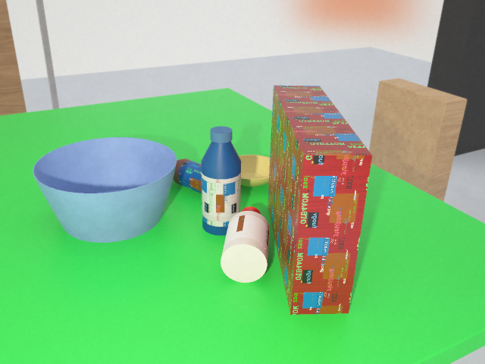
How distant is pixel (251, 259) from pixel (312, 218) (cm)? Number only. 12.2
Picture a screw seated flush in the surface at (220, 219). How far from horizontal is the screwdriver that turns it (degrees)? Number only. 0
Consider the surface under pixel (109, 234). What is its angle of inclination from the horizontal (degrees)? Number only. 72
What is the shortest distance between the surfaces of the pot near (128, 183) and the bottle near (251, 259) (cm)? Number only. 10.4
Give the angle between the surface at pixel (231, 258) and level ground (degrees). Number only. 90
